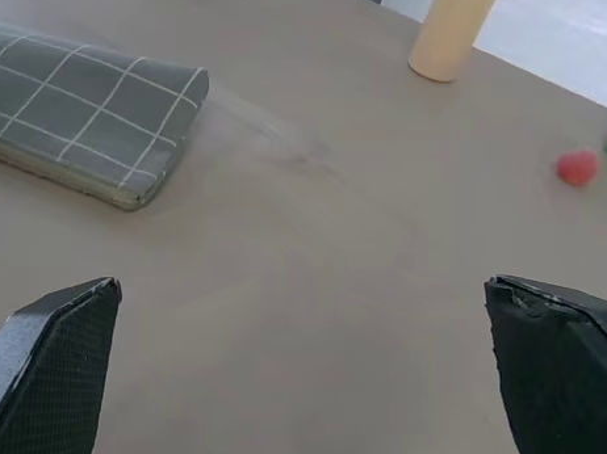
camera to the point at x=216, y=169 distance pls
[A] 19.4 cm
[B] 66.9 cm
[C] 10.5 cm
[D] 36.0 cm
-> [D] 36.0 cm
Does the point at x=251, y=159 or the point at x=83, y=144 sit farther from the camera?
[A] the point at x=251, y=159
[B] the point at x=83, y=144
-> [A] the point at x=251, y=159
How far away from the viewer does the point at x=101, y=219 sit?
[A] 12.8 cm
[B] 44.3 cm
[C] 29.3 cm
[D] 19.4 cm
-> [C] 29.3 cm
Is the point at x=87, y=424 out past 4.6 cm from the camera?
[A] Yes
[B] No
-> [A] Yes
